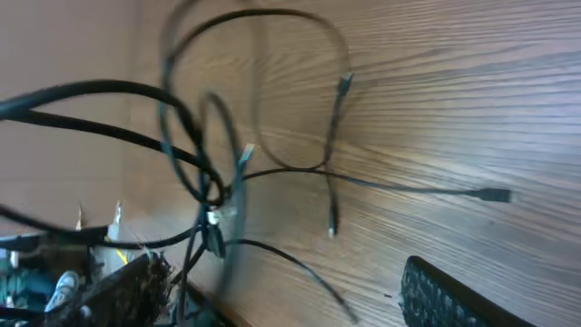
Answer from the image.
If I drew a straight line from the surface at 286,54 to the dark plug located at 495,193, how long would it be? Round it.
35 cm

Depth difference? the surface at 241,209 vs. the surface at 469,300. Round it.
47 cm

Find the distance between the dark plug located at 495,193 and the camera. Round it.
29 cm

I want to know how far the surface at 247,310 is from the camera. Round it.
52 cm

